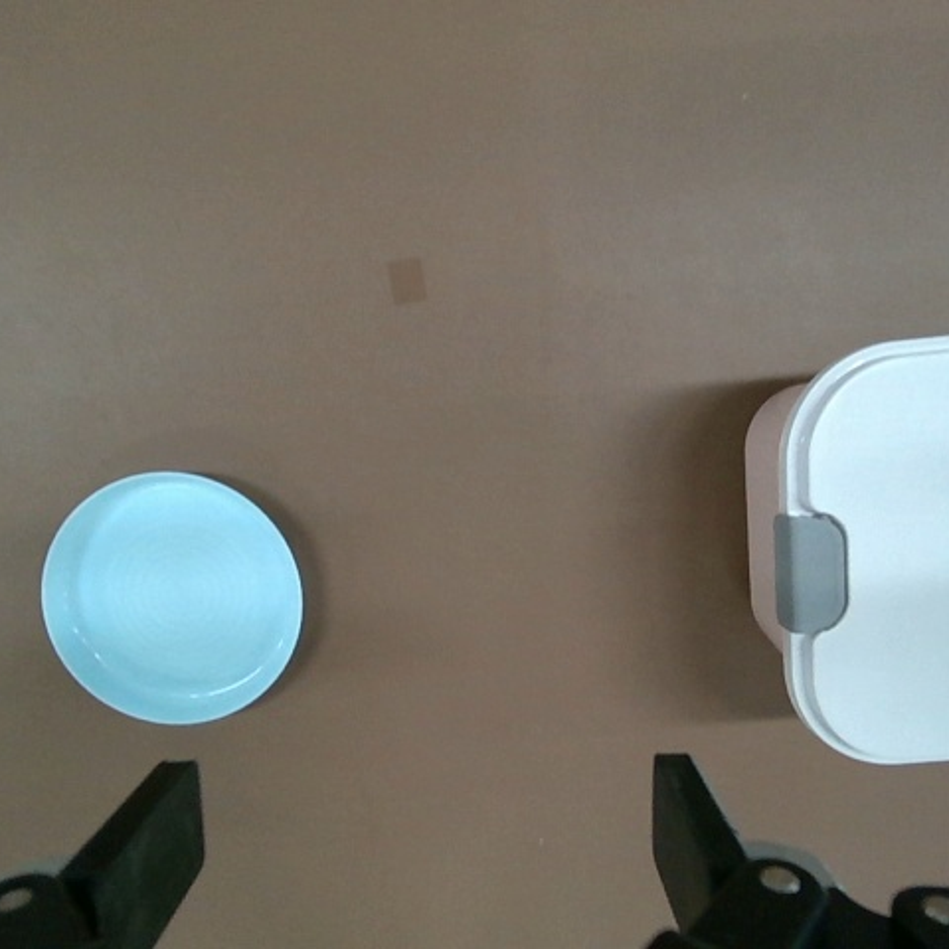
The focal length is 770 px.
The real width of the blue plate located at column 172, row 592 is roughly 18.8 cm.
